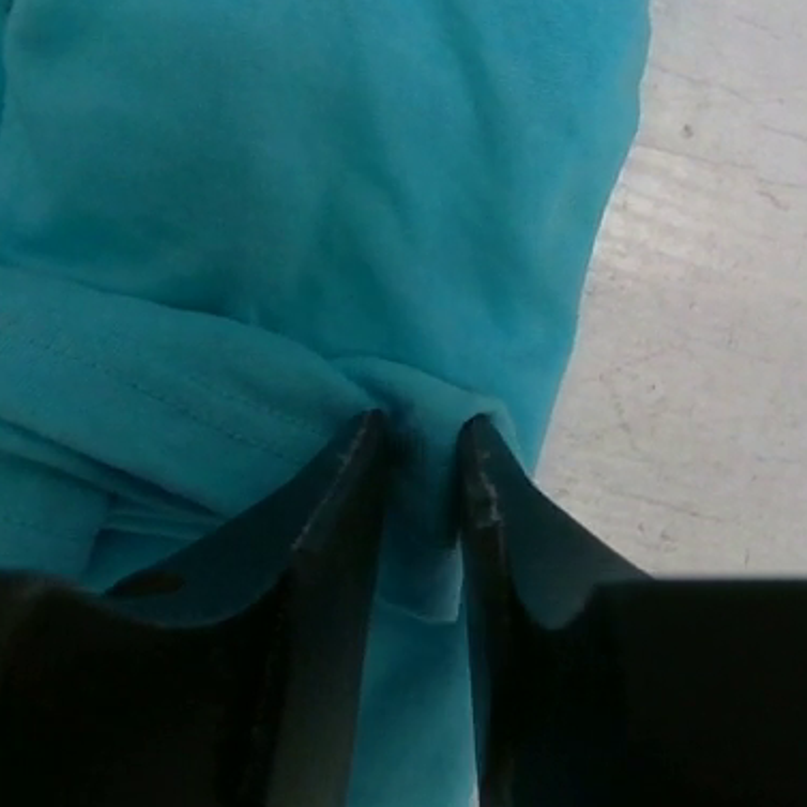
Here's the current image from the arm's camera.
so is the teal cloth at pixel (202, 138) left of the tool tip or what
Yes
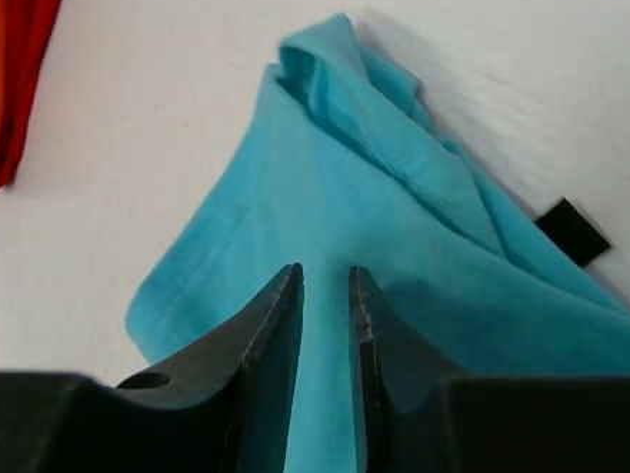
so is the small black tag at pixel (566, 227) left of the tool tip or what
No
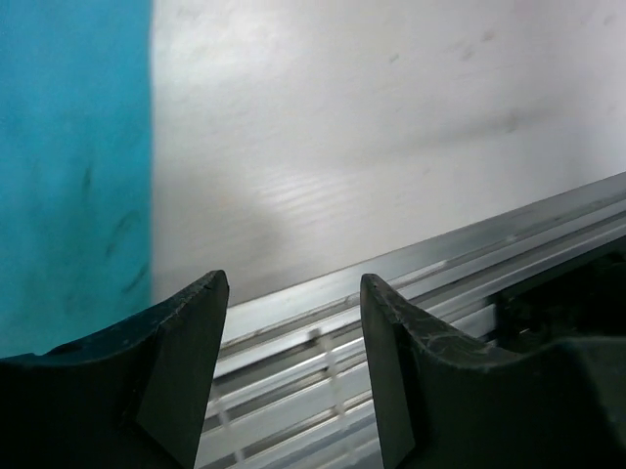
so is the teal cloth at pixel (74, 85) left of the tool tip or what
Yes
